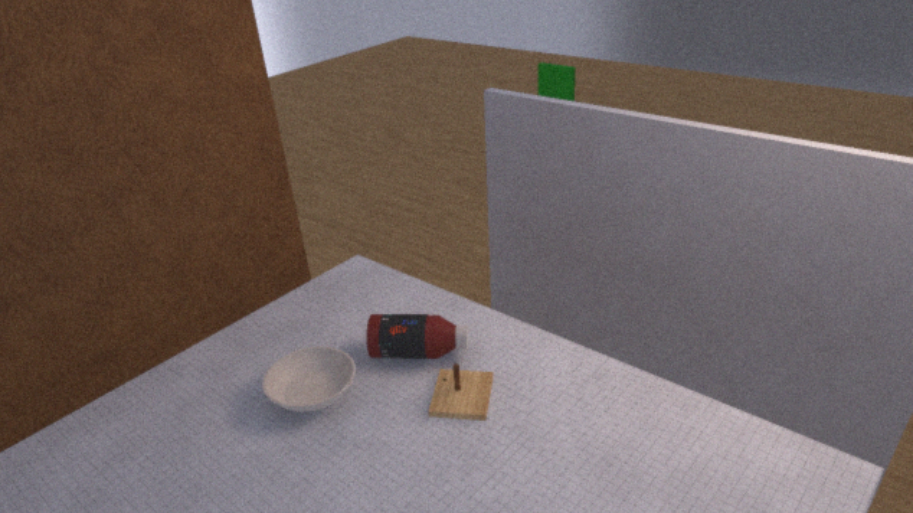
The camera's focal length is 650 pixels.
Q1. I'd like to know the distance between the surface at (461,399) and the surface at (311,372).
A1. 19.0 centimetres.

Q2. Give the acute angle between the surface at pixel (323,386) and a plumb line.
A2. 90 deg.

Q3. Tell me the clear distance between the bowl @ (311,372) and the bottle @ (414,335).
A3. 2.5 centimetres.

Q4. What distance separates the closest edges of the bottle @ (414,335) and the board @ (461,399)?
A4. 1.7 centimetres.

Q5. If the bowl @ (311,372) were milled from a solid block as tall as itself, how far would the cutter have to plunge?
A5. 2.3 centimetres.

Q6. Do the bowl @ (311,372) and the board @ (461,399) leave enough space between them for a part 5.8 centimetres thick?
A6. Yes.

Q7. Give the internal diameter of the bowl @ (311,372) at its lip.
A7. 10.0 centimetres.

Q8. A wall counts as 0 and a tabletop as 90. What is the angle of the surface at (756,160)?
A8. 0 deg.

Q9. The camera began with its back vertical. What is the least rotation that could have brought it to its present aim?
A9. 29 deg.

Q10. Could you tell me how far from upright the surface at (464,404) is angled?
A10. 90 deg.

